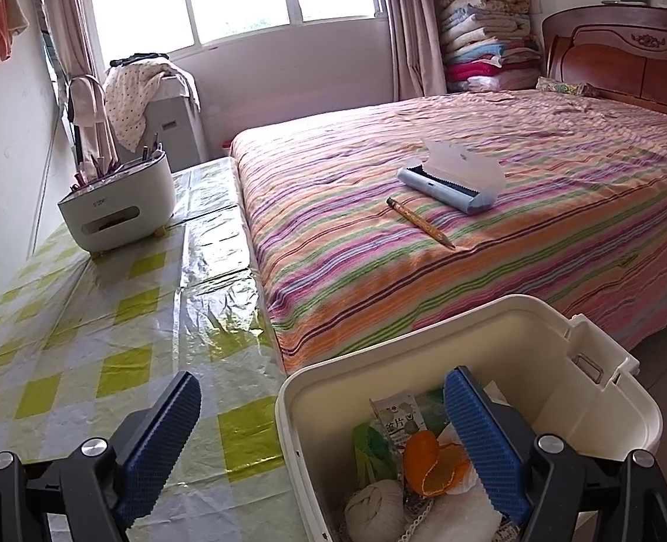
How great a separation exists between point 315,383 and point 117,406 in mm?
165

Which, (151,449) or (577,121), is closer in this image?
(151,449)

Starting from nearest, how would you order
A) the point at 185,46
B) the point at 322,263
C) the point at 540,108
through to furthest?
the point at 322,263 < the point at 540,108 < the point at 185,46

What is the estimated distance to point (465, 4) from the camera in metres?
1.966

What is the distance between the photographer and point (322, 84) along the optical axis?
2550mm

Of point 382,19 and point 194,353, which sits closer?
point 194,353

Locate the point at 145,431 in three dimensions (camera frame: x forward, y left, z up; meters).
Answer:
(0.077, 0.048, -0.041)

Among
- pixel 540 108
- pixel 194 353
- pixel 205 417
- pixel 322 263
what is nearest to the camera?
pixel 205 417

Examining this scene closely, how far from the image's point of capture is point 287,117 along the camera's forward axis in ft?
8.501

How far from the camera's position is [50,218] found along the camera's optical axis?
1072 mm

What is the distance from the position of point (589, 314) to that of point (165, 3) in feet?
9.850

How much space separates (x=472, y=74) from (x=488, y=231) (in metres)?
2.449

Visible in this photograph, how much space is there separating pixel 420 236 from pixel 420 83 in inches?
105.39

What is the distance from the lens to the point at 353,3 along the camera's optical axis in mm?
2353

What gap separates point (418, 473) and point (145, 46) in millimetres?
2929

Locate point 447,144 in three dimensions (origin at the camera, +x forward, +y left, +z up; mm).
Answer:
(464, -159, 176)

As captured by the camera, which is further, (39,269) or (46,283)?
(39,269)

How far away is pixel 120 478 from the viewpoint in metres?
0.061

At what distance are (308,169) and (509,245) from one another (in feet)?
1.507

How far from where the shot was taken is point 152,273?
0.434 m

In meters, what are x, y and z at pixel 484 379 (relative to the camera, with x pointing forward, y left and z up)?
(0.272, -0.125, -0.089)

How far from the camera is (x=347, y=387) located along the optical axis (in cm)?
24.1

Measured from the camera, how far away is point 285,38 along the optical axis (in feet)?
7.597
